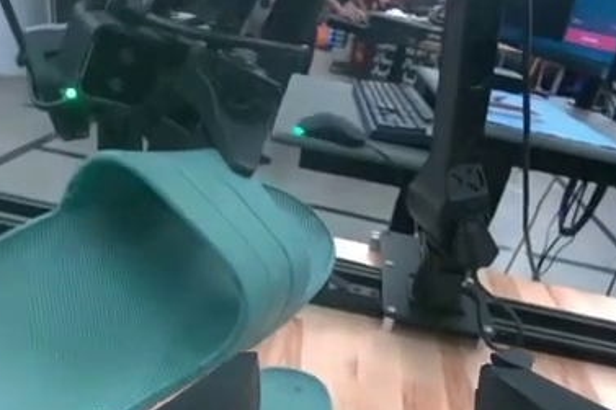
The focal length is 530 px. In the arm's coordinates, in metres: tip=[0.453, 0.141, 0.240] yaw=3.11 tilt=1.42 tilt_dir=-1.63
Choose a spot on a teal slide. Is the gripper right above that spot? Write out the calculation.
Teal slide: at (147, 280)
Where the gripper would land: below the image
Offset right in the image ≈ -0.072 m
Offset up in the image ≈ 0.113 m
Image right, in the arm's axes = (cos(yaw), sin(yaw)) = (cos(3.11), sin(3.11)) = (-1.000, 0.032)
Image up, in the arm's axes = (-sin(yaw), cos(yaw)) = (-0.032, -1.000)
Move = offset right · image right + offset up · image up = -0.072 · (-1.000, 0.032) + 0.113 · (-0.032, -1.000) = (0.068, -0.115) m
New position = tip + move = (0.453, 0.141) + (0.068, -0.115) = (0.521, 0.026) m
Distance to move = √(0.068² + (-0.115)²) = 0.134 m
Lined up (within 0.02 m)? 0.134 ≥ 0.02, so no
